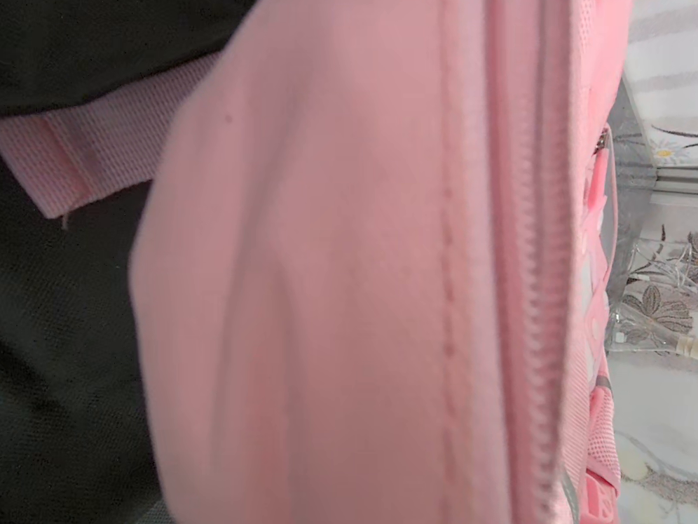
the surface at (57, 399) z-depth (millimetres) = 149
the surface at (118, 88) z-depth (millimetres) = 152
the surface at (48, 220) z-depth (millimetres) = 143
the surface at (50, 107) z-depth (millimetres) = 138
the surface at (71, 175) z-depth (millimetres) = 145
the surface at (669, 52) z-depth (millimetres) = 495
